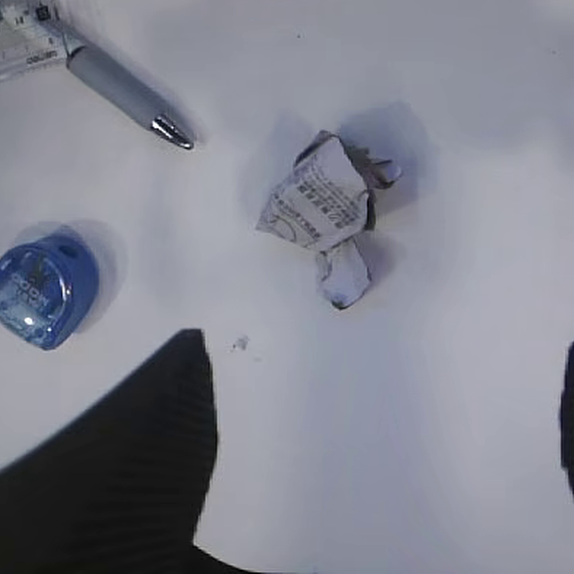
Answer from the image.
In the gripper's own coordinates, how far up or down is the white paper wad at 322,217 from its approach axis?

down: 41 millimeters

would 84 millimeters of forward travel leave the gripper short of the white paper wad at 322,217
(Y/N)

Y

